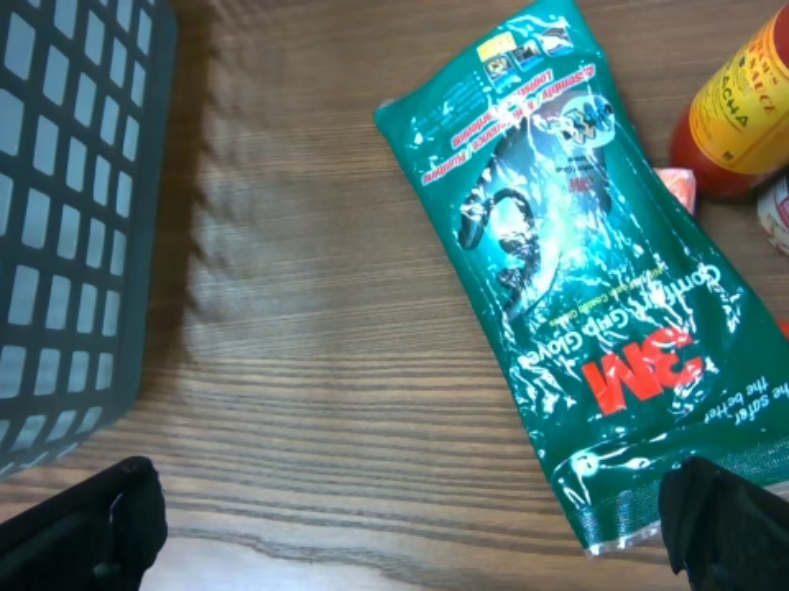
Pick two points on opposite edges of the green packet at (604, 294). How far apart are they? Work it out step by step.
Actual size ≈ 12.6 cm
Edges: (499, 362), (701, 232)
Size in the image = sqrt((701 - 499)^2 + (362 - 232)^2) = 240 px
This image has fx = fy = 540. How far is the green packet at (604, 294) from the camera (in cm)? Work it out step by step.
Depth = focal length * actual size / size in the image = 540 * 12.6 / 240 = 28.4 cm
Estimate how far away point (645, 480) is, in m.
0.27
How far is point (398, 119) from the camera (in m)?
0.35
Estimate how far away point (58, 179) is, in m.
0.26
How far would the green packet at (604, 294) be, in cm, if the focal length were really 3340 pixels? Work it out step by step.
Depth = focal length * actual size / size in the image = 3340 * 12.6 / 240 = 175.3 cm
